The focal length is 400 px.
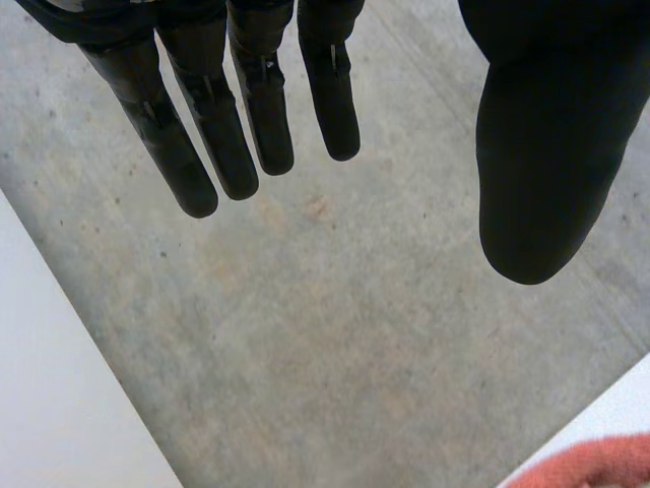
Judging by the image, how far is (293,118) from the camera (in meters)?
0.545

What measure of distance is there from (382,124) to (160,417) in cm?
47.1

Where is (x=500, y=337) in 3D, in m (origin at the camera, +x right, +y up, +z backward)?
(0.226, -0.116, -0.515)

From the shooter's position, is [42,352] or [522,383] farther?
[522,383]

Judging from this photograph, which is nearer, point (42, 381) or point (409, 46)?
point (42, 381)

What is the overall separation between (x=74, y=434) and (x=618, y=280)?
0.682 m

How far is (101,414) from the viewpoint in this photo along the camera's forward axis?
43.0cm

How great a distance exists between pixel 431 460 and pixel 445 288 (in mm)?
211

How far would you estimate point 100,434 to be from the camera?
0.417m

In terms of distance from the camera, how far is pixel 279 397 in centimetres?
48.5

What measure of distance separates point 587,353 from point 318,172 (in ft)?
1.402

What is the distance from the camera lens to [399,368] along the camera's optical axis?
0.499 meters

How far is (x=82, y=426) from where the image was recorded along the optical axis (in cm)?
40.9

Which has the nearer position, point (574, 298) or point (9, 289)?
point (9, 289)

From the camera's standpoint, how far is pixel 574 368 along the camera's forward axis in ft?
1.687

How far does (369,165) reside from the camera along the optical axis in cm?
54.1

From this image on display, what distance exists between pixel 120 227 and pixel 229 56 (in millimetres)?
275

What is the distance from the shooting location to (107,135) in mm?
524

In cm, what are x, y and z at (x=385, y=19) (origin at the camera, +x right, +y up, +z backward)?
(8.7, 33.4, -58.2)

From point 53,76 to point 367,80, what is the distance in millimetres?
427

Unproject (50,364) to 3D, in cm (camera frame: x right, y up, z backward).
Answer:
(-29.4, -12.5, -42.1)
